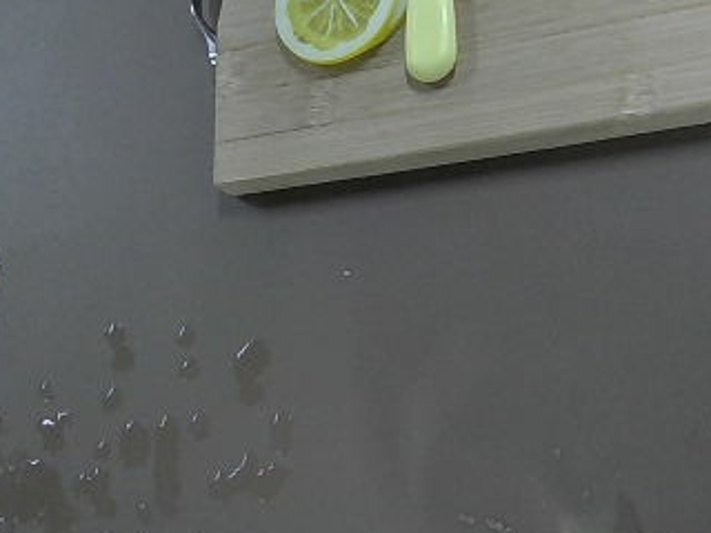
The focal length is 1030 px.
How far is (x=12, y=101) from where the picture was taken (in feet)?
1.769

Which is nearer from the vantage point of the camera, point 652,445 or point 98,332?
point 652,445

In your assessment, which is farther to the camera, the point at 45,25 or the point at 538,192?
the point at 45,25

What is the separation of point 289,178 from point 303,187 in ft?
0.043

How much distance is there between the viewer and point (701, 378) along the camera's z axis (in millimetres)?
373

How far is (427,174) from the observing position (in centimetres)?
43.6

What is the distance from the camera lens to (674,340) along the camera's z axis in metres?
0.380

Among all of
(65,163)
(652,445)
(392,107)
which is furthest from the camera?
(65,163)

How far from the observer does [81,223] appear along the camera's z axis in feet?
1.649

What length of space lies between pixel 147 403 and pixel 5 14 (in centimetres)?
23.7

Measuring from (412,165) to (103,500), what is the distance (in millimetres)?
204

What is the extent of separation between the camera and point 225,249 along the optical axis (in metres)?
0.467

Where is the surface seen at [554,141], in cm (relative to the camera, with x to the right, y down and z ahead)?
(7.9, -5.0, 40.5)

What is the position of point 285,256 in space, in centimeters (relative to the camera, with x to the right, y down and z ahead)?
(-3.1, -0.4, 45.3)

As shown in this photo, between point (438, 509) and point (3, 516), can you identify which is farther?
point (3, 516)

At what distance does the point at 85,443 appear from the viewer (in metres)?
0.472

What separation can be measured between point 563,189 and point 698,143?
54mm

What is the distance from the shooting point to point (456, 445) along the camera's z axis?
0.403 meters

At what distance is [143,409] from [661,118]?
0.836 ft

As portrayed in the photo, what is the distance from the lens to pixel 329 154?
43.7 centimetres

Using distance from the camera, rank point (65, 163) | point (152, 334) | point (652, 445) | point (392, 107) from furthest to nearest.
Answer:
point (65, 163)
point (152, 334)
point (392, 107)
point (652, 445)

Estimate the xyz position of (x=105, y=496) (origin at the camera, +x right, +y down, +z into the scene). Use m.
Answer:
(-0.112, 0.103, 0.462)

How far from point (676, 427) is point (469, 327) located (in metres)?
0.088
